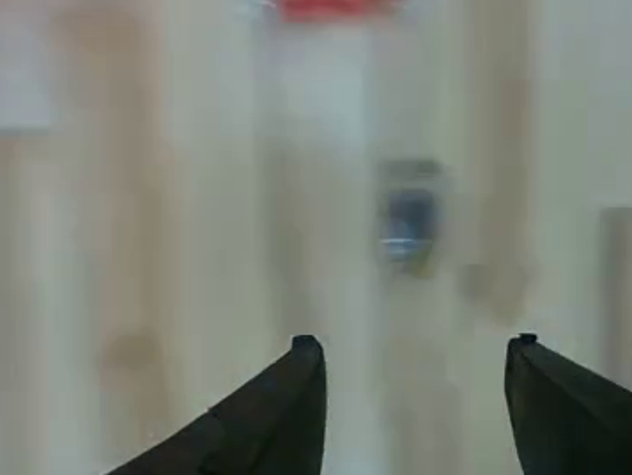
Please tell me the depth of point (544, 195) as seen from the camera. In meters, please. Estimated at 0.280 m.
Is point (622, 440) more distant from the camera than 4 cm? Yes.
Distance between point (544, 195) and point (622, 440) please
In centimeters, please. About 23.5 cm, straight-line.
